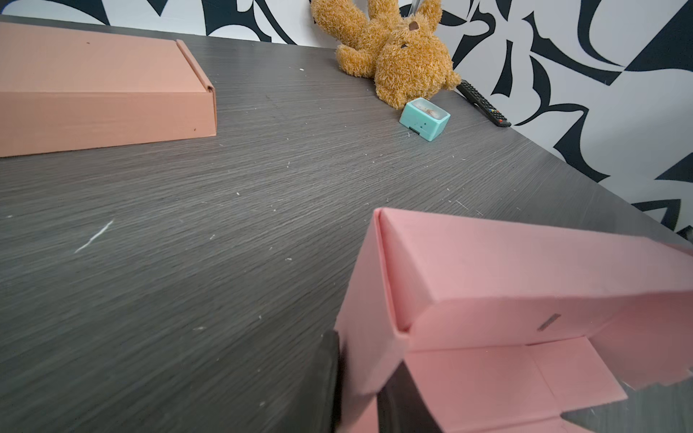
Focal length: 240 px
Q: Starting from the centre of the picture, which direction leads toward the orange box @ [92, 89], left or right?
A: left
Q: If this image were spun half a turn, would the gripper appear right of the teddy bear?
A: yes
